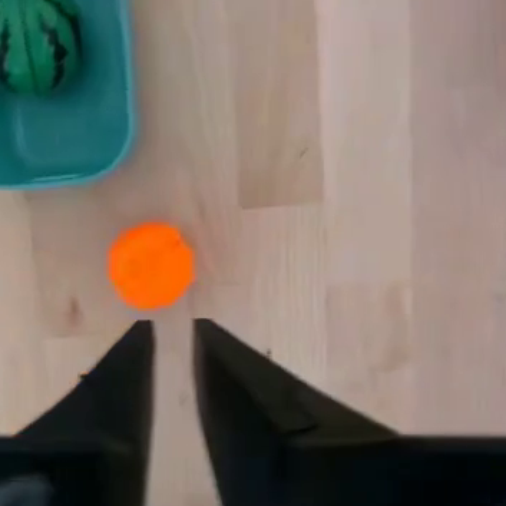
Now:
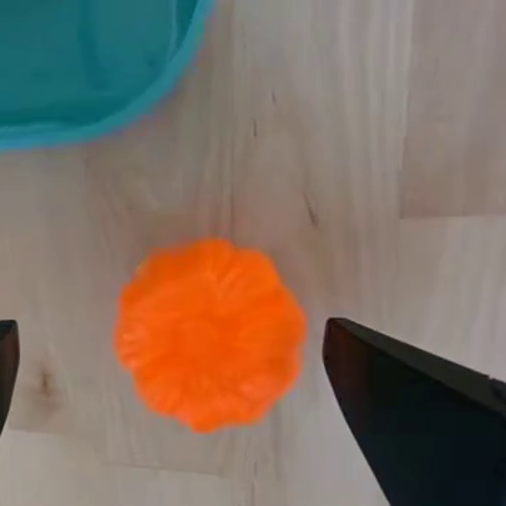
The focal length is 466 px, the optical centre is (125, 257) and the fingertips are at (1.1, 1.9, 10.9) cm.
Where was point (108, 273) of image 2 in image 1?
[105, 246]
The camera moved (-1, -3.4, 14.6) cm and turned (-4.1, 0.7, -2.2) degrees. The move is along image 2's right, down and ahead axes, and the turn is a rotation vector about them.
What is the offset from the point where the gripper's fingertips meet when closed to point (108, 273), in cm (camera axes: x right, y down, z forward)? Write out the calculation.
Match in image 1: (105, 246)
Lens distortion: small
Without the rotation = (105, 246) rotated by (4.1, -0.7, 2.2) degrees = (100, 212)
Disparity in y = 212 − 273 = -61 px
Pixels from centre = 212 − 257 = -45 px
Depth = (focal length × move down − pixels from centre × move ahead) ÷ disparity = (466 × (-3.4) − (-45) × 14.6) ÷ (-61) = (-1584.4 − (-657)) ÷ (-61) = -927.4 ÷ (-61) = 15.2 cm
Right of the camera = (x − centre x) × depth ÷ focal length = (108 − 125) × 15.2 ÷ 466 = -0.6 cm
Down from the camera = (y − centre y) × depth ÷ focal length = (273 − 257) × 15.2 ÷ 466 = 0.5 cm
From the fingertips = (right, down, depth) − fingertips = (-0.6, 0.5, 15.2) − (1.1, 1.9, 10.9) = (-1.7, -1.4, 4.3) cm
Is that point where the fingertips would close? no
